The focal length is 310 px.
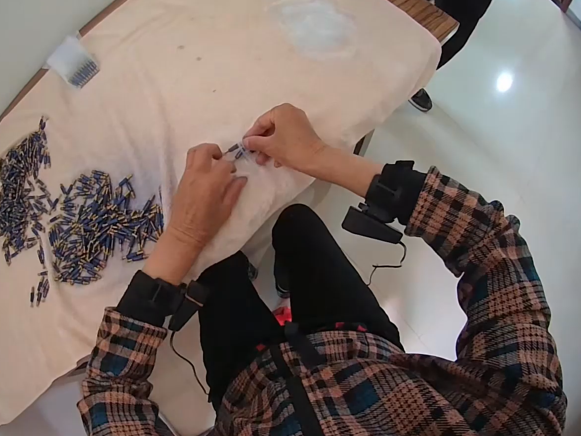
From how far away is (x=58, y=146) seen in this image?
1.480 feet

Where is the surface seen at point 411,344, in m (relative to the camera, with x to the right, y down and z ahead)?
(0.515, 0.507, 1.096)

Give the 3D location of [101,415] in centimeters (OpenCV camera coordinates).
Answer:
(-18.2, 21.1, 21.9)

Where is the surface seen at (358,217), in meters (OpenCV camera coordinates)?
(0.080, -0.001, 0.349)

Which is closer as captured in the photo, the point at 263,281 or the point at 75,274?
the point at 75,274

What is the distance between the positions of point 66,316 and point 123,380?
0.20 m

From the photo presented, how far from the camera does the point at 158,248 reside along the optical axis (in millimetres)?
344

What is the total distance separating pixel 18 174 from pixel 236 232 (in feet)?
1.63

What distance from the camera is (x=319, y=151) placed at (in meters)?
0.33

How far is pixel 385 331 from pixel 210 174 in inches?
18.63

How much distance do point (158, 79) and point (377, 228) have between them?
16.89 inches

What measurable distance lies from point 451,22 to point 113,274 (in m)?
0.77

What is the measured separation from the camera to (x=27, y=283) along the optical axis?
0.40 metres

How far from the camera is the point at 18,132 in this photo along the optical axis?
0.48 metres

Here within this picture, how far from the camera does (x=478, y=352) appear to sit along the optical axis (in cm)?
20.6

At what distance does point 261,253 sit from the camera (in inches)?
44.93

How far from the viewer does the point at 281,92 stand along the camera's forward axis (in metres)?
0.43

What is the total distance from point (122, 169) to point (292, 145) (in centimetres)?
28.1

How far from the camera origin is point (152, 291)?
1.024 feet
